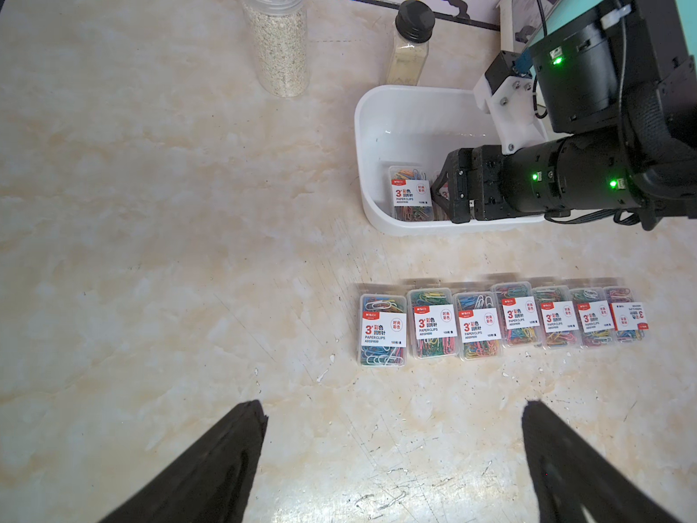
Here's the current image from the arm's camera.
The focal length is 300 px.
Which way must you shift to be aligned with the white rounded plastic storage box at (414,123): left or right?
right
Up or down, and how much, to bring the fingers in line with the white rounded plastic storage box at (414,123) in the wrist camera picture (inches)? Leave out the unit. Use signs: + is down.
-2.2
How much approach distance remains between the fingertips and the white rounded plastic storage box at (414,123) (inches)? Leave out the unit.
13.9
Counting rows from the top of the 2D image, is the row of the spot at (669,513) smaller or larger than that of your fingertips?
larger
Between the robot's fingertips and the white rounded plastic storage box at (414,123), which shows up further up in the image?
the white rounded plastic storage box at (414,123)
